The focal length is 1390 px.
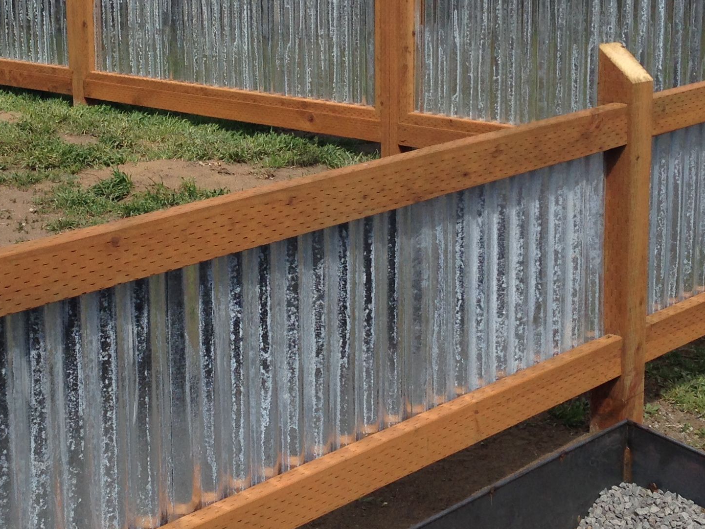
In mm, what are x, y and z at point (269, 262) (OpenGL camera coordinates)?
(-194, 5, -3241)

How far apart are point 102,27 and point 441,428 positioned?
672cm

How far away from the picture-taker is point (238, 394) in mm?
3241

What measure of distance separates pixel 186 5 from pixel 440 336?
5.87 metres

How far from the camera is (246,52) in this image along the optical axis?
8.93 metres

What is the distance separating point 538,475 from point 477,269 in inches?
23.3

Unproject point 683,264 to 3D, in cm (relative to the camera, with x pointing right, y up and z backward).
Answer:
(111, 0, -478)

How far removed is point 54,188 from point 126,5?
8.28 feet

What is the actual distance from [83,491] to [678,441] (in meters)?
2.13

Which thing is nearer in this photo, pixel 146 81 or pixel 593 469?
pixel 593 469

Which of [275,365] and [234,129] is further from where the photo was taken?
[234,129]

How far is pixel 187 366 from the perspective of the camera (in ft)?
10.2

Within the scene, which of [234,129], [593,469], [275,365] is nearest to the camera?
[275,365]

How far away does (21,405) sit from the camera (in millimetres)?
2757

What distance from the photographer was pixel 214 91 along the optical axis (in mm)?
9105

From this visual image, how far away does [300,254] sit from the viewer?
130 inches

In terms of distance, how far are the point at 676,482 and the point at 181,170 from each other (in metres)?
4.39

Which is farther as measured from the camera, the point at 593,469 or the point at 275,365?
the point at 593,469

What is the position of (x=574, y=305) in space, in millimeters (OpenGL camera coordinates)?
(668, -119, -4303)

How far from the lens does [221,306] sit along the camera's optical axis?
10.3 feet

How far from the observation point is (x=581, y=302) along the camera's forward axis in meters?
4.33

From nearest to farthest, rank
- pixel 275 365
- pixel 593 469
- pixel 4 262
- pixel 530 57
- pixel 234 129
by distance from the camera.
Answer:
pixel 4 262 < pixel 275 365 < pixel 593 469 < pixel 530 57 < pixel 234 129

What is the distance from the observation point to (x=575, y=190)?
4.20 m
